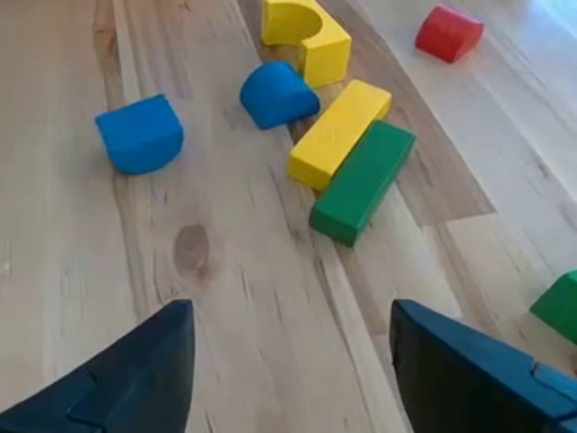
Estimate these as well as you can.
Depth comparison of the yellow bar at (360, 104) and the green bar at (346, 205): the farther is the yellow bar.
